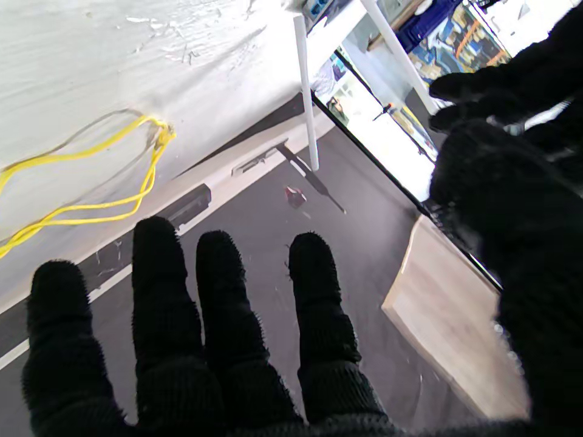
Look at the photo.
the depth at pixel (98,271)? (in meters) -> 0.511
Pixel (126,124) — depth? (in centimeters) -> 29.8
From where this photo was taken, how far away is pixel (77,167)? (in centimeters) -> 29.0
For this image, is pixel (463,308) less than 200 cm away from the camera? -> yes
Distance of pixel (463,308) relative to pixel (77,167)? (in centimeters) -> 108.1
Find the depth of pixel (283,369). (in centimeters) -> 61.4
